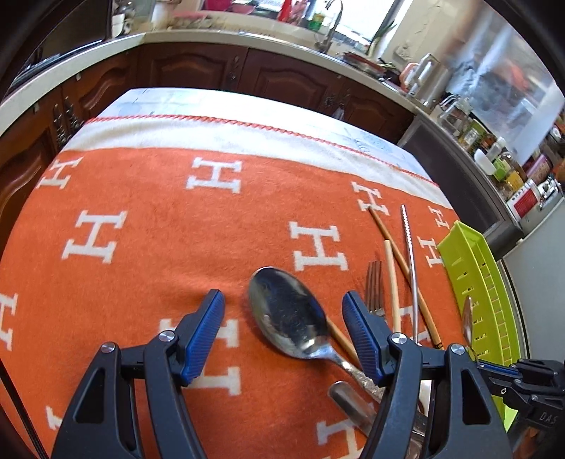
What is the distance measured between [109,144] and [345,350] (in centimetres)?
28.8

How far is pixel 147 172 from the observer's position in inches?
6.20

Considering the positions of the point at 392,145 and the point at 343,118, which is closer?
the point at 392,145

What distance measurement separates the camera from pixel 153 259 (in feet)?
0.40

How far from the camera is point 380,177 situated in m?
0.29

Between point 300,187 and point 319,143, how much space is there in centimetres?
11.4

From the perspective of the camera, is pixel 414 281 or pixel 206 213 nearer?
pixel 206 213

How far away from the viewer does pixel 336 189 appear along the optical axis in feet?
0.74

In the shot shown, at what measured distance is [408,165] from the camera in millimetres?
396

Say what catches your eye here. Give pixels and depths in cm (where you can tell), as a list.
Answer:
- large steel spoon [286, 311]: 11.6 cm
- green tray [473, 279]

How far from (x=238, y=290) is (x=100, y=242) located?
10.4cm

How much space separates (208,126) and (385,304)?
0.26 metres

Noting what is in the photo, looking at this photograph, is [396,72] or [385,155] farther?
[396,72]

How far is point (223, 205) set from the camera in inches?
6.47

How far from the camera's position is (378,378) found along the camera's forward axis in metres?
0.06

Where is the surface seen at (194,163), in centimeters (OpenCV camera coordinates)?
(-8.0, -7.0, 18.1)

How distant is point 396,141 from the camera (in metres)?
0.87

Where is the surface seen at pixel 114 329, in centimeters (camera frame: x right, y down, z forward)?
(-9.5, 5.1, 8.9)
